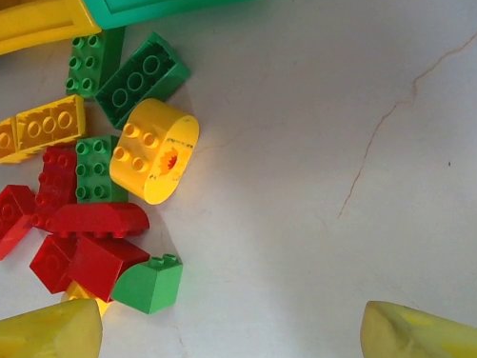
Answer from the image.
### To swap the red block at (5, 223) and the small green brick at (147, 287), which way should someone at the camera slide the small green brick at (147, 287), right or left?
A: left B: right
A: left

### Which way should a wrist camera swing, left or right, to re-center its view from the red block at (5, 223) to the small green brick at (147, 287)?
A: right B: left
A: right

